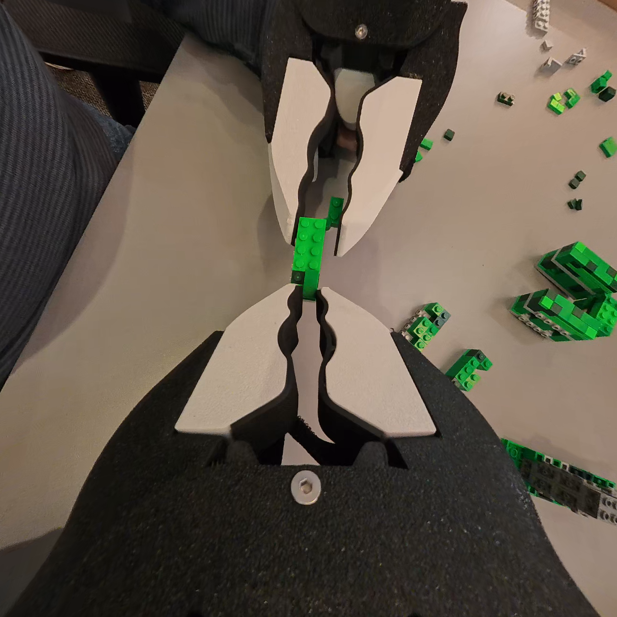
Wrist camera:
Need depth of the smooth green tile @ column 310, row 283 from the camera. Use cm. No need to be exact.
It's roughly 15 centimetres from the lens.

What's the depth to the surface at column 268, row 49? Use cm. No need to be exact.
It's roughly 13 centimetres from the lens.

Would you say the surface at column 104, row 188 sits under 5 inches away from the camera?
no

